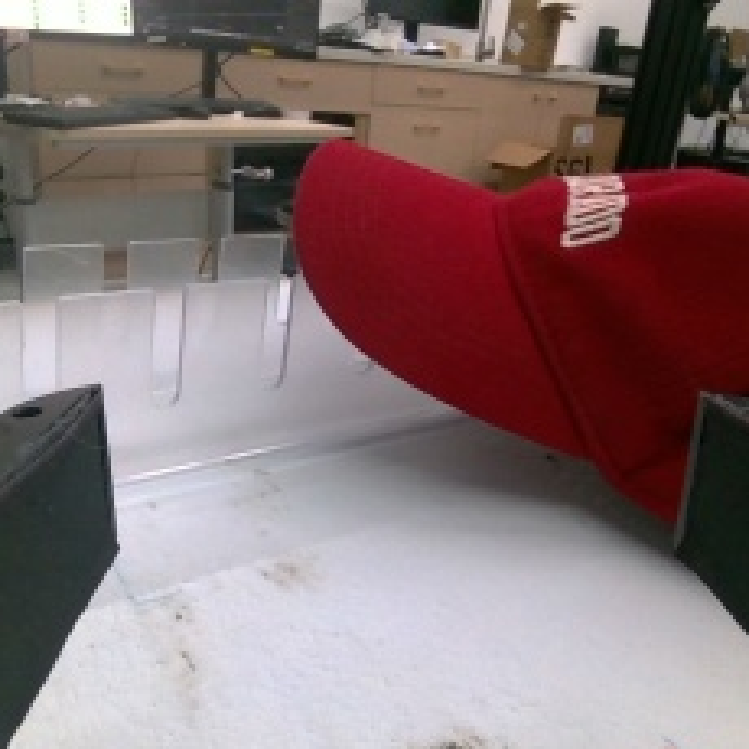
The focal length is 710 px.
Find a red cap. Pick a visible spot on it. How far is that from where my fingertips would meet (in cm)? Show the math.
Where the fingertips would meet: at (386, 437), depth ≈ 11.4 cm
Red cap: at (682, 294), depth ≈ 21.7 cm
Forward = object depth - fingertip depth = 21.7 - 11.4 = 10.3 cm
Right of the fingertips ≈ 10.0 cm
Down from the fingertips ≈ -3.7 cm
Distance = √(forward² + right² + down²) = √(10.3² + 10.0² + (-3.7)²) = 14.8 cm
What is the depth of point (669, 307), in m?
0.217
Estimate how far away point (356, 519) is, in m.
0.234
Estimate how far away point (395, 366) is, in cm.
23.2
